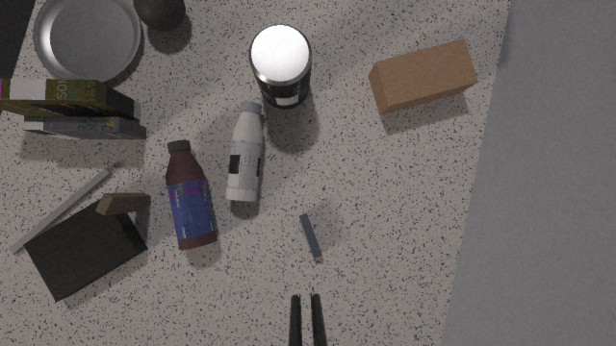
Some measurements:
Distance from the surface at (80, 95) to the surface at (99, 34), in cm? 16
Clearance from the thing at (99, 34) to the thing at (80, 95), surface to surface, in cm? 2
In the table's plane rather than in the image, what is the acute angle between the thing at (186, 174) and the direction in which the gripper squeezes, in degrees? 80
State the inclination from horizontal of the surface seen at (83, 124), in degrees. 0
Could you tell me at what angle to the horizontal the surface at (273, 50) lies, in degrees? 0
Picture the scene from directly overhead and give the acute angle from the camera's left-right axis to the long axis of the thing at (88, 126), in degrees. 0
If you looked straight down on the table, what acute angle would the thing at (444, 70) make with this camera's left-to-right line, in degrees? 16
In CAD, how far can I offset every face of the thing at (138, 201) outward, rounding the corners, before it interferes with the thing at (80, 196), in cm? 5
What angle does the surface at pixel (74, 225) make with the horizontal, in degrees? 0
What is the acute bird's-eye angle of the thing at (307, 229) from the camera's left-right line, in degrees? 70
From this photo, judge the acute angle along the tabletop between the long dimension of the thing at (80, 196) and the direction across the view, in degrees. 41
